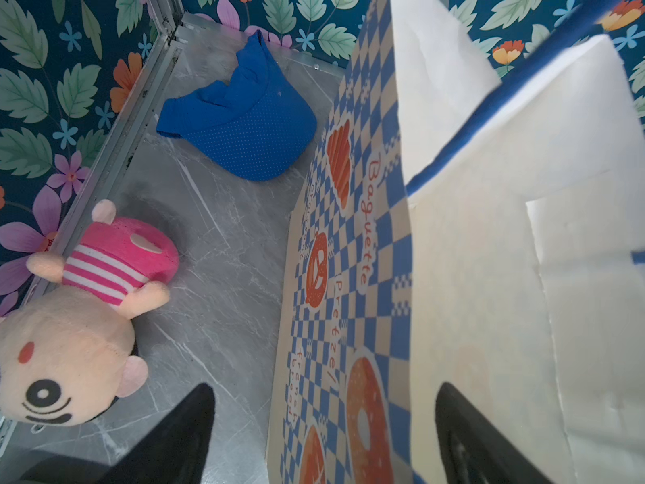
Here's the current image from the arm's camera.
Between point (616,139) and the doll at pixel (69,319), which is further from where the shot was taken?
doll at pixel (69,319)

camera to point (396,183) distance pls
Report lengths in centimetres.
9.0

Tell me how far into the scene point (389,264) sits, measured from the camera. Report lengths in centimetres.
8.8

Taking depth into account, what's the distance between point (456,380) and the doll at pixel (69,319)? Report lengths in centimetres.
31.9

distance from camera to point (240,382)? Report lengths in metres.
0.308

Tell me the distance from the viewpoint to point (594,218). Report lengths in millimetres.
128

